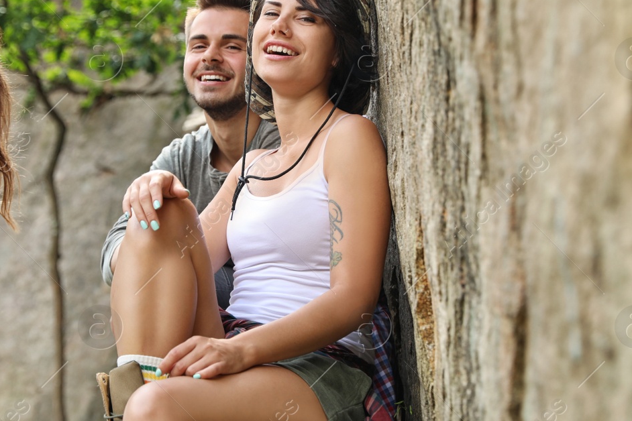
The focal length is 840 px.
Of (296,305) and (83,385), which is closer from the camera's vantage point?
(296,305)

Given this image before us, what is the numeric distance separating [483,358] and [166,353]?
3.72 ft

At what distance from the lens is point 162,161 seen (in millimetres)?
3532

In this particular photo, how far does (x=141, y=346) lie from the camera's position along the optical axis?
87.5 inches

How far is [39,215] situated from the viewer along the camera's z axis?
313 inches

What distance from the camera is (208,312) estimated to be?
93.9 inches

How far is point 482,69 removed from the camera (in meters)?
1.22

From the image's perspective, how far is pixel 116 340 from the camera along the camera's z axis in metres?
2.37

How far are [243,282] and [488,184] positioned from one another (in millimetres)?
1354

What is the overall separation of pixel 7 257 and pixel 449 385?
694 centimetres

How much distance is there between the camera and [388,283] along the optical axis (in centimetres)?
277

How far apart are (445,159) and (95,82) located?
586cm

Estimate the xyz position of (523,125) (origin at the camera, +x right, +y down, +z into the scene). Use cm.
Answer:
(26, -11, 109)

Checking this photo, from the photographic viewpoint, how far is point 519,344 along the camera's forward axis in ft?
3.76

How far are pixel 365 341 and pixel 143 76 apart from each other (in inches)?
239

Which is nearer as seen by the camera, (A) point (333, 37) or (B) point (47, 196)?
(A) point (333, 37)

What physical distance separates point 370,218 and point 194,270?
0.51 metres

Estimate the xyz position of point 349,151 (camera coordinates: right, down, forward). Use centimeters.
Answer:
(9, -16, 233)

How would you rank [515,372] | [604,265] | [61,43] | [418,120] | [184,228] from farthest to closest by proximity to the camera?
[61,43] → [184,228] → [418,120] → [515,372] → [604,265]

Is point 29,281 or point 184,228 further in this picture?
point 29,281

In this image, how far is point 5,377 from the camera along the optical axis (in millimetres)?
7388

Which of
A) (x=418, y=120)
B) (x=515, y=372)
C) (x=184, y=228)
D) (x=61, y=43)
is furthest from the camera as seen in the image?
(x=61, y=43)

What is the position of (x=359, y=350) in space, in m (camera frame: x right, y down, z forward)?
(0.12, 0.39, 2.37)
